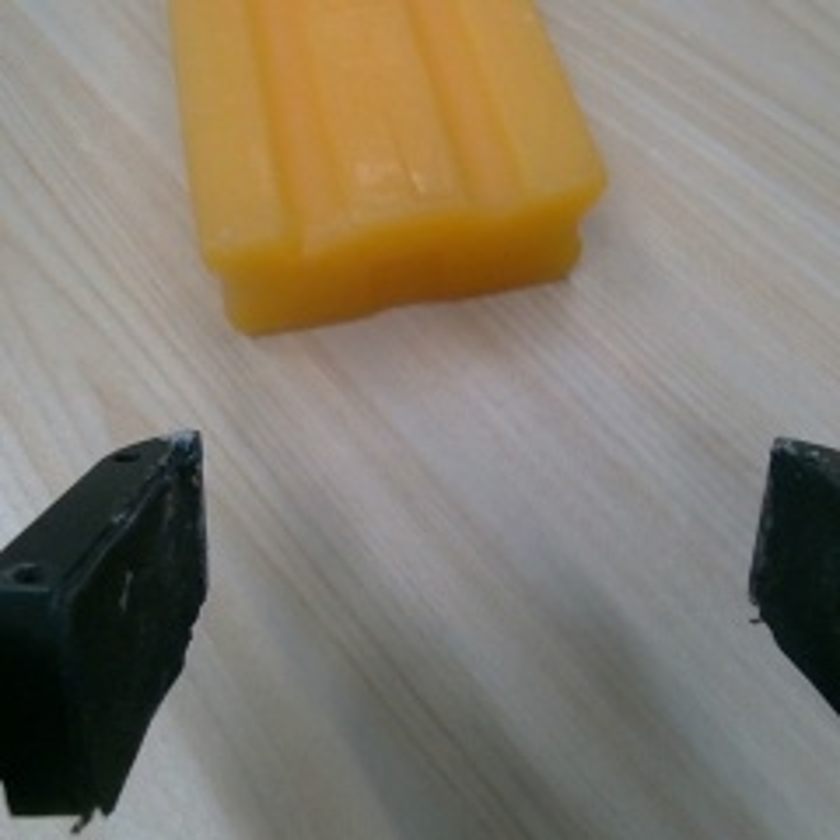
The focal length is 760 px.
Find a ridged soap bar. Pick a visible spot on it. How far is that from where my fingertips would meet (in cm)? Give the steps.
Where the fingertips would meet: at (465, 463), depth: about 11.2 cm
Ridged soap bar: at (397, 180), depth: about 13.2 cm
Ahead = object depth - fingertip depth = 13.2 - 11.2 = 2.0 cm
Right of the fingertips: about -1.0 cm
Down from the fingertips: about -4.8 cm
Distance = sqrt(ahead^2 + right^2 + down^2) = sqrt(2.0^2 + (-1.0)^2 + (-4.8)^2) = 5.3 cm
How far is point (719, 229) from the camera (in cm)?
16.0
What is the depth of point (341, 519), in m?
0.137
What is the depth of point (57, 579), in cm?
6.2
